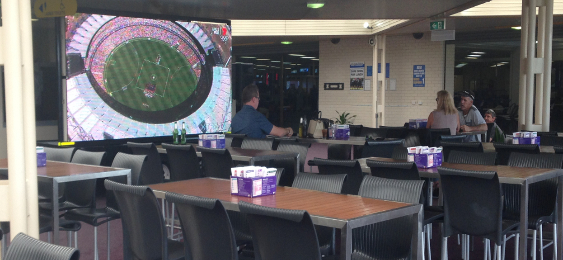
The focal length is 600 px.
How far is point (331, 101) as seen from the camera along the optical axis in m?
14.5

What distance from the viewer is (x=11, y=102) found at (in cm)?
309

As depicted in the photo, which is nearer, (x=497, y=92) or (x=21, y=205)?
(x=21, y=205)

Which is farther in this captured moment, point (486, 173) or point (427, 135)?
point (427, 135)

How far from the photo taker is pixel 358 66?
14.0 m

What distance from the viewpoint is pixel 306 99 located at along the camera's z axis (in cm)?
1595

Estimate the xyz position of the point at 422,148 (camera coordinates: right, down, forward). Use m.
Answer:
(1.03, 0.14, 4.46)

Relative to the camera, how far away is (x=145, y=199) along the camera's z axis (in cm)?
317

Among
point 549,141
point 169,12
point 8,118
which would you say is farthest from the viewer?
point 169,12

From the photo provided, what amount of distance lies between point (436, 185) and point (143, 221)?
578 centimetres

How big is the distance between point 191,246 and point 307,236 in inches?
29.5

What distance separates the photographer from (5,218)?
3.21 meters

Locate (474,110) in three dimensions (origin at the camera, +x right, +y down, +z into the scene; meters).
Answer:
(2.59, -0.26, 8.18)

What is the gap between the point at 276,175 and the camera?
367 cm

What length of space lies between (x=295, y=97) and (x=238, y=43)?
7.31 feet

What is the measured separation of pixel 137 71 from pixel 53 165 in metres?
3.41

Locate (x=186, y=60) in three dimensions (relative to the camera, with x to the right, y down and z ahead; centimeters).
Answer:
(-138, -101, 875)

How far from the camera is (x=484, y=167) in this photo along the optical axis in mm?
4464

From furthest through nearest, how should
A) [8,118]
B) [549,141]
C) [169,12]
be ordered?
[169,12]
[549,141]
[8,118]

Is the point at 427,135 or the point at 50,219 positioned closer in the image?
the point at 50,219

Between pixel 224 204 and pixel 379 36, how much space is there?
35.7 ft

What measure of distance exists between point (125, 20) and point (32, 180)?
5244 millimetres

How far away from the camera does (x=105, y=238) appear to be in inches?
240
